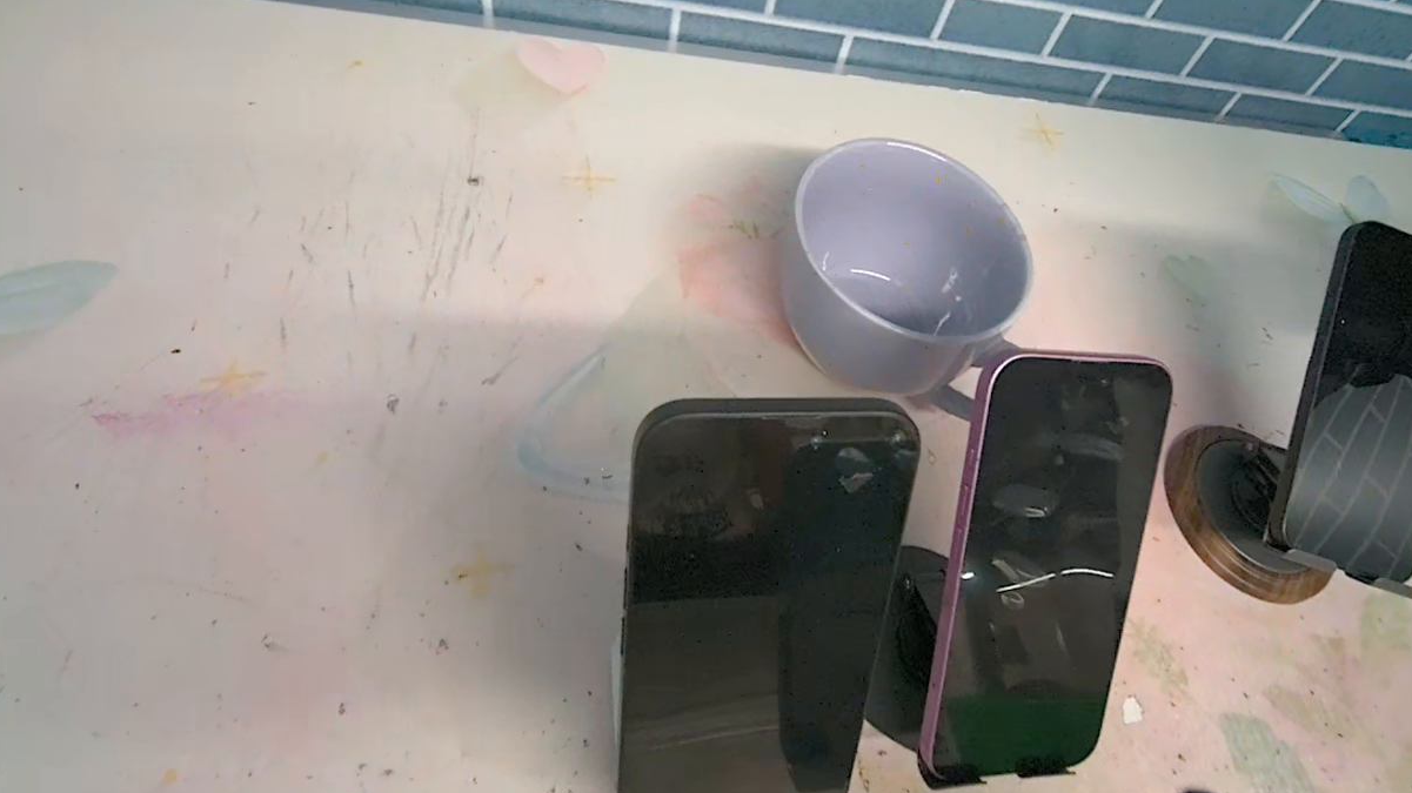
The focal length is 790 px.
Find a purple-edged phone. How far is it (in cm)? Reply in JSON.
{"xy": [1048, 568], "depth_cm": 27.1}
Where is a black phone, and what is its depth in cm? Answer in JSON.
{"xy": [757, 640], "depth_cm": 21.0}
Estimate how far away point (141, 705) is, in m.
0.275
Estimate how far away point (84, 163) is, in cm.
38.4
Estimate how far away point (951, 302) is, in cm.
41.1
